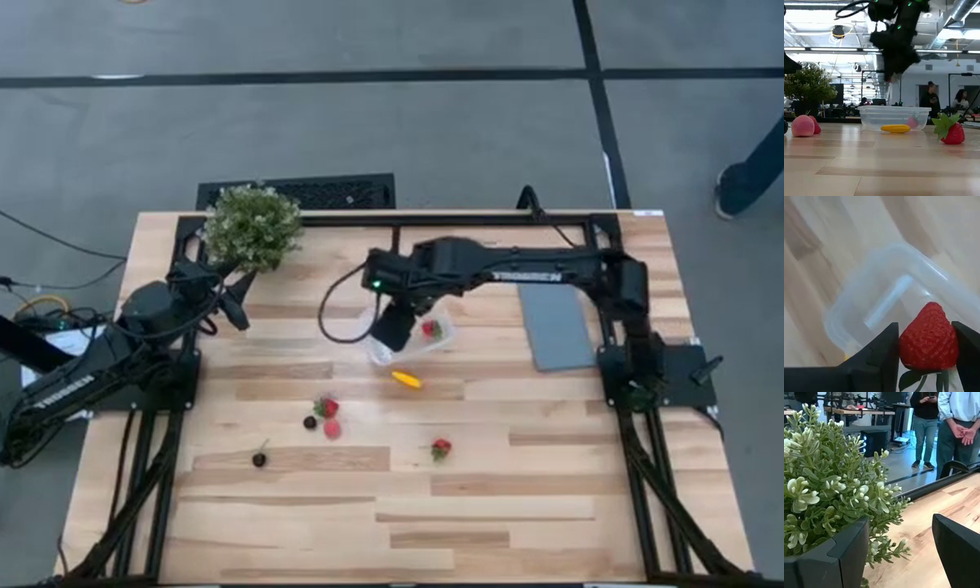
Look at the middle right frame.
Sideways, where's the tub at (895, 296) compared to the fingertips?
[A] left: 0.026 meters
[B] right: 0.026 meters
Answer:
[A]
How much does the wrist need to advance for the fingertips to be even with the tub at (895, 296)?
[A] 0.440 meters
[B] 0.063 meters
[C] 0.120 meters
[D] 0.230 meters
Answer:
[C]
